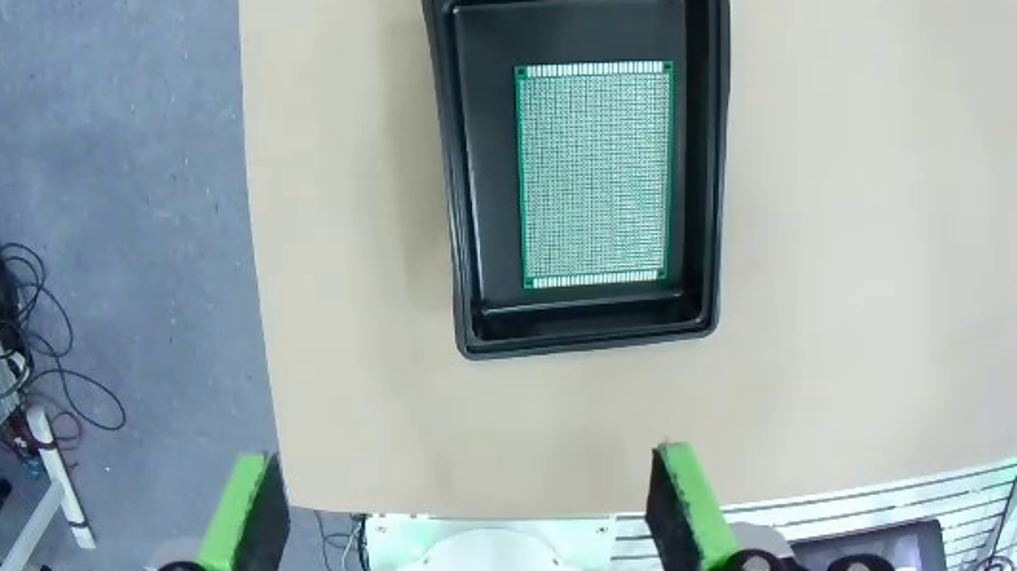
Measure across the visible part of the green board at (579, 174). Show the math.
Physical size ≈ 8.1 cm
Opposite edges: (518, 177), (671, 171)
Size in pixels = √((671 − 518)² + (177 − 171)²) = 153 px
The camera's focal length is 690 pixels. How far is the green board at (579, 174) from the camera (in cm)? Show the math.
Distance = focal length × physical size / size in pixels = 690 × 8.1 / 153 = 36.5 cm
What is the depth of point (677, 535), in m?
0.116
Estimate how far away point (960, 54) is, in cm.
32.1
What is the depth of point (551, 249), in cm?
36.5
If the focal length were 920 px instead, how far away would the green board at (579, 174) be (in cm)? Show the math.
Distance = focal length × physical size / size in pixels = 920 × 8.1 / 153 = 48.7 cm
